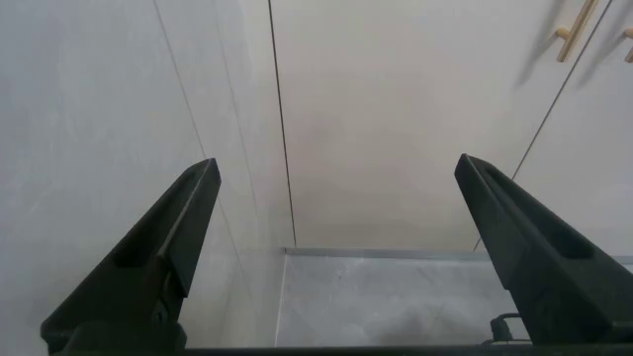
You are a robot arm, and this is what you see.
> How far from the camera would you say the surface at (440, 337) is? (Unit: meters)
Approximately 0.730 m
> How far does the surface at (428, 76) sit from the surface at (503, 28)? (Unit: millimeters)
Approximately 112 mm
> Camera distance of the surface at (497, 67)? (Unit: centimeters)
Approximately 47.4 cm
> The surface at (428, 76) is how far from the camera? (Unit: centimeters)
Approximately 48.7 cm
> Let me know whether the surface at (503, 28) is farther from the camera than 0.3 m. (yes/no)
Yes
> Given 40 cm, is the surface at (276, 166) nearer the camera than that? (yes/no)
No
